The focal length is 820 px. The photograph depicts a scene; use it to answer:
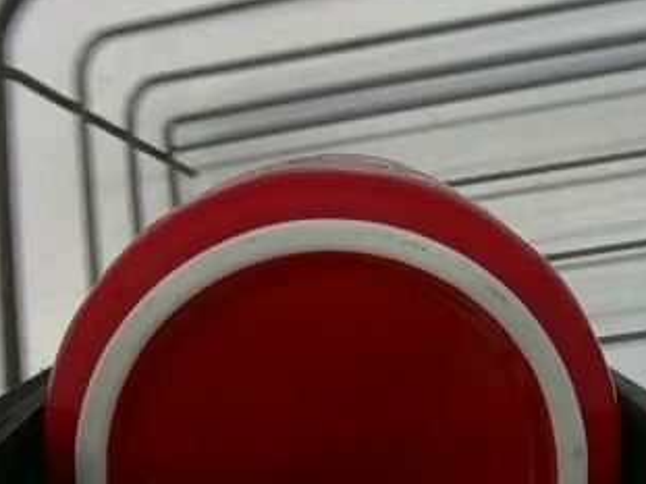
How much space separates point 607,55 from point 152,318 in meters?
0.249

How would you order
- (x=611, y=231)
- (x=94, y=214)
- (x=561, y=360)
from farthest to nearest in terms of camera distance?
(x=94, y=214) → (x=611, y=231) → (x=561, y=360)

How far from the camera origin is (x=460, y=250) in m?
0.103

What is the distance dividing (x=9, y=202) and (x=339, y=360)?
0.465ft

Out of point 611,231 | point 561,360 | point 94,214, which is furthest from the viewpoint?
point 94,214

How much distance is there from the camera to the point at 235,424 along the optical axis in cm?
10.9

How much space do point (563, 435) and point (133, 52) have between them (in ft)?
0.908

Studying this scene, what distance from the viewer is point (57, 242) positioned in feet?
1.089

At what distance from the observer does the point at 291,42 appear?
0.326 meters

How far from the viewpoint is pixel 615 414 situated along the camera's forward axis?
10.7 centimetres

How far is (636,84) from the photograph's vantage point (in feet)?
0.987

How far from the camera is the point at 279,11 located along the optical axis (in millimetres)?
329

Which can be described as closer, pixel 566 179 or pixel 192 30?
pixel 566 179

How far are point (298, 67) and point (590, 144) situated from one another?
11.6 centimetres

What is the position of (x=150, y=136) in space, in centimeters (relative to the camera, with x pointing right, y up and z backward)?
(-6.9, 4.2, -33.2)

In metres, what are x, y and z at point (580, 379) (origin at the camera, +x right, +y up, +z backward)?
(0.034, -0.018, -0.106)

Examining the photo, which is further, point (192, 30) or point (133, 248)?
point (192, 30)

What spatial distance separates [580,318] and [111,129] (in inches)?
7.88

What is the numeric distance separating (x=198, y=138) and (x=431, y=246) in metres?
0.237

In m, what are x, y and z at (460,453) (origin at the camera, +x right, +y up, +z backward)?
(0.018, -0.028, -0.107)

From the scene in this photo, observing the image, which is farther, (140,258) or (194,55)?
(194,55)

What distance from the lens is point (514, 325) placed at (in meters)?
0.103

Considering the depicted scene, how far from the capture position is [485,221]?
105 millimetres
